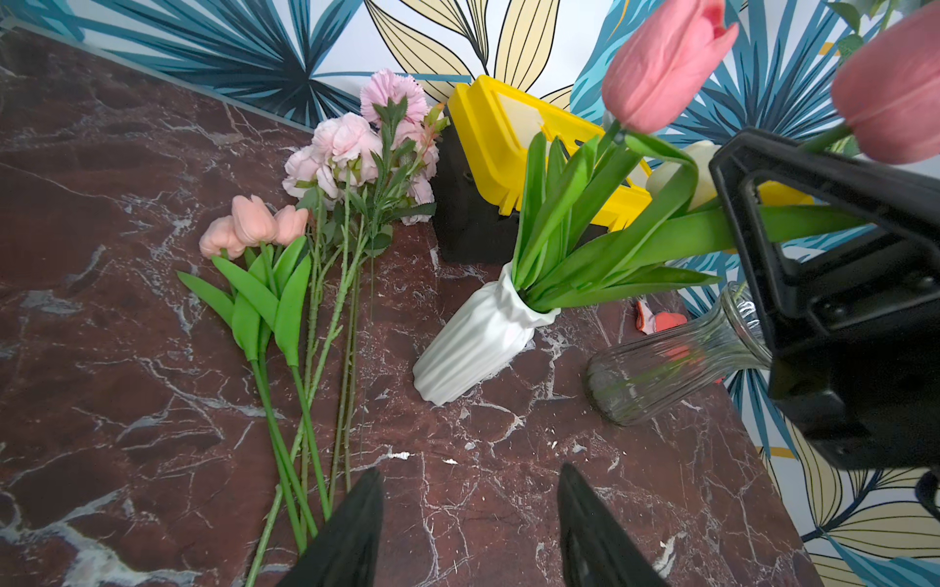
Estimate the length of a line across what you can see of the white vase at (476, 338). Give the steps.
Actual size ~ 5.9 cm
Edges: (454, 314), (503, 367)
Apparent size = sqrt((503 - 454)**2 + (367 - 314)**2) = 72 px
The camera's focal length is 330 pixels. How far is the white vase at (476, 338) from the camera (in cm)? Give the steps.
Depth = focal length * actual size / apparent size = 330 * 5.9 / 72 = 27.0 cm
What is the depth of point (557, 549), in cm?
34.5
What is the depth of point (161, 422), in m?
0.248
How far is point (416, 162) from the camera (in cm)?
39.9
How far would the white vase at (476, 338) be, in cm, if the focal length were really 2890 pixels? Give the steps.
Depth = focal length * actual size / apparent size = 2890 * 5.9 / 72 = 236.8 cm
